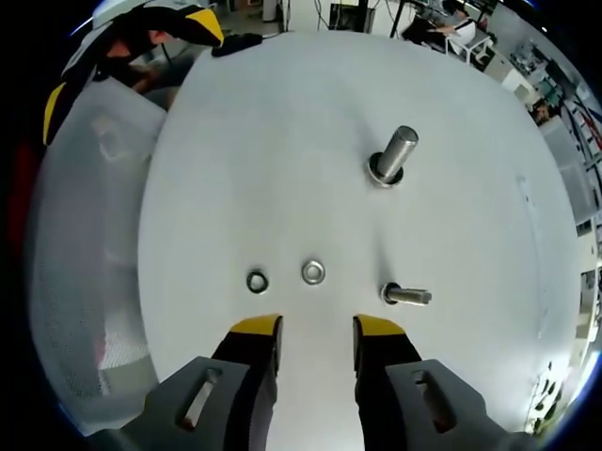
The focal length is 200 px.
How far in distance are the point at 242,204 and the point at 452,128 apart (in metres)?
0.302

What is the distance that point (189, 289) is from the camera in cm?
15.3

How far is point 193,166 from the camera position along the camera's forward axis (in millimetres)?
185

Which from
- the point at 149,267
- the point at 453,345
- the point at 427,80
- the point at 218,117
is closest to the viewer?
the point at 453,345

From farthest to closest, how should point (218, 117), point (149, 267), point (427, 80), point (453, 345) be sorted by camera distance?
point (427, 80)
point (218, 117)
point (149, 267)
point (453, 345)

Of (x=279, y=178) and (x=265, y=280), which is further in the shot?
(x=279, y=178)

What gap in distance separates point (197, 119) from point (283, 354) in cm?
28.8

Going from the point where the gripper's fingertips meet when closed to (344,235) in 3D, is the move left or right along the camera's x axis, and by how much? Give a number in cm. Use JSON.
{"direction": "right", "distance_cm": 2.6}

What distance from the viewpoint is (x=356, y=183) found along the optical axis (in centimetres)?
17.9

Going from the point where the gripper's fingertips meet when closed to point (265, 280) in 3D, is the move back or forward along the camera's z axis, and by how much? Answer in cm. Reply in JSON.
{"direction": "forward", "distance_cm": 3.0}

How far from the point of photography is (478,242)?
0.543ft

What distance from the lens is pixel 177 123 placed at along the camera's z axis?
8.16 inches

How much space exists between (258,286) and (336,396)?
12.3cm

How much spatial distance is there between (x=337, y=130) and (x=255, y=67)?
204mm

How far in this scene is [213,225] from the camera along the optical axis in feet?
0.550

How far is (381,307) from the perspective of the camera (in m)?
0.150

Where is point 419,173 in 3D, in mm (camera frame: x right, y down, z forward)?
(117, -60, 184)

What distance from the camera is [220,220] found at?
0.169m

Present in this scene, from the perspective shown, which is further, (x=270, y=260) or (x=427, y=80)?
(x=427, y=80)

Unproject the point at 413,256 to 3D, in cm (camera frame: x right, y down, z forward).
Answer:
(9.3, 2.5, 16.1)

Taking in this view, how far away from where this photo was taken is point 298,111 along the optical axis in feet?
0.669

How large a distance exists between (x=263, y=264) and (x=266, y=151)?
11.1cm

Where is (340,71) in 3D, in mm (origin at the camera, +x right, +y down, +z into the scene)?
(47, -241, 233)

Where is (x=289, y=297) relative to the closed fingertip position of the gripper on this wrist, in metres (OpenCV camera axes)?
(-0.020, -0.007, 0.027)

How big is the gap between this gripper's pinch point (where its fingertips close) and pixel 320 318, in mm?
25

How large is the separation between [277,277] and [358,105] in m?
0.219

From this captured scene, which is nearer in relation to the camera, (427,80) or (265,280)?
(265,280)
